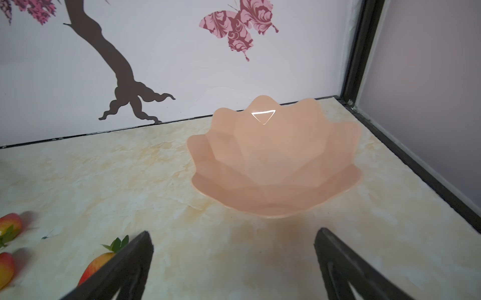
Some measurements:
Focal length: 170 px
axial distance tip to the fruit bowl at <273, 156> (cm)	22.3
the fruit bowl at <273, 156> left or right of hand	right
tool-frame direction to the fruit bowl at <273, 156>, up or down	down
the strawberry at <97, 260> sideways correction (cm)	left: 16.5
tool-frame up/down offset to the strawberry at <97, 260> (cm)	down: 11.8
